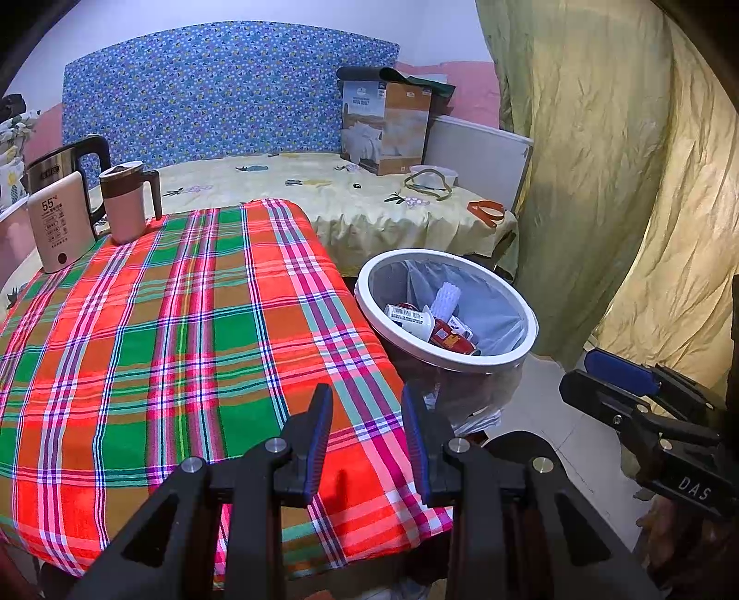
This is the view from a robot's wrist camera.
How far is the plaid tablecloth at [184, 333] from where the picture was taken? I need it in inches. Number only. 9.4
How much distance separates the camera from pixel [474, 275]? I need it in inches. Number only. 17.1
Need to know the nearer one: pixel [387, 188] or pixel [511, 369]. pixel [511, 369]
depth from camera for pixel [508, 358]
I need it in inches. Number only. 10.7
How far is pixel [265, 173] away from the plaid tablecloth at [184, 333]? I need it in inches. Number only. 42.1
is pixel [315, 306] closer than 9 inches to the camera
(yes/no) no
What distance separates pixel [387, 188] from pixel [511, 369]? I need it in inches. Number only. 35.7
